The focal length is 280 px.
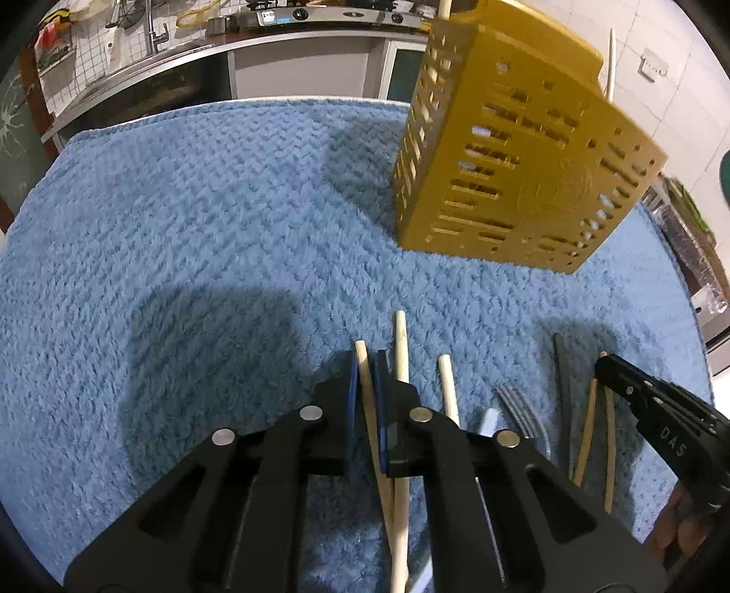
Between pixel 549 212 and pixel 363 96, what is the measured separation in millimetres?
1179

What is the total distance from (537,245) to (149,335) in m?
0.236

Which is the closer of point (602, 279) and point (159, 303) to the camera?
point (159, 303)

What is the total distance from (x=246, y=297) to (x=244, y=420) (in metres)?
0.062

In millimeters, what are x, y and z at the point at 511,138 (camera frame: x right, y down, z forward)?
(64, -67, 98)

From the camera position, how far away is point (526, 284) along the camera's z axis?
0.168 meters

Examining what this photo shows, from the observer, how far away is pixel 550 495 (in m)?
0.045

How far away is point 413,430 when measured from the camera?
7.4 cm

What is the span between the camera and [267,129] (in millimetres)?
218

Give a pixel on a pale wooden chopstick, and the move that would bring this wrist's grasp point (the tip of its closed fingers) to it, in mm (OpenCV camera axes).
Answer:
(365, 388), offset (1, 8, -13)

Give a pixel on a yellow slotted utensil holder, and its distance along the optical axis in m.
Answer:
(510, 154), 0.105 m

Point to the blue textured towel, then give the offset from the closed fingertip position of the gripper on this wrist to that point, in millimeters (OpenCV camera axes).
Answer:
(205, 205), offset (-108, -93, 33)

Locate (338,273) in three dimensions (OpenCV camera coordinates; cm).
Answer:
(-1.4, -0.9, 15.1)

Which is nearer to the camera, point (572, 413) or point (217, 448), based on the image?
point (217, 448)

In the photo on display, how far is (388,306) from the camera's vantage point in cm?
14.5

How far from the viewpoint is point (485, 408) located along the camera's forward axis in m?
0.124

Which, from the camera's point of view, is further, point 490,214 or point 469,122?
point 490,214

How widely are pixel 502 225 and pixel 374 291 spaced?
0.083 metres

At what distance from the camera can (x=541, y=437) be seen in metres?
0.114

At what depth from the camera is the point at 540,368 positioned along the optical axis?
0.139 meters
